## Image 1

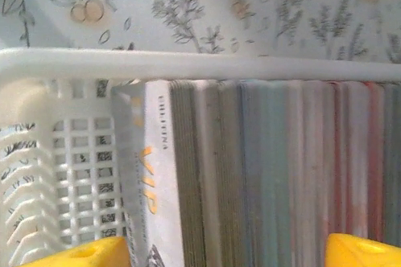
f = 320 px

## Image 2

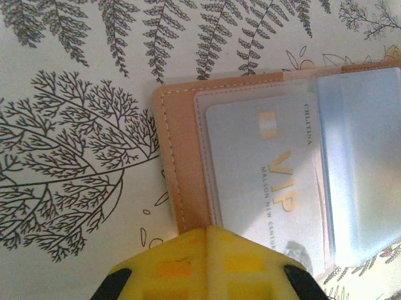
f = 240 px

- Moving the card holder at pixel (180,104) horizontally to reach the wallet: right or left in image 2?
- right
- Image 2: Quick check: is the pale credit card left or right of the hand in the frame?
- right
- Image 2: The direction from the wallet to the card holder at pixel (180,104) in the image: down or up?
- up
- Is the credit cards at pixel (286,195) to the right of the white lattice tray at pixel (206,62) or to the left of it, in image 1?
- right
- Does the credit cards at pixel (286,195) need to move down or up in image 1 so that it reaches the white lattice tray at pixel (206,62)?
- up
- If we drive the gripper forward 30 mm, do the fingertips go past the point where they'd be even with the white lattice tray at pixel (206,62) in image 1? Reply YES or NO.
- NO
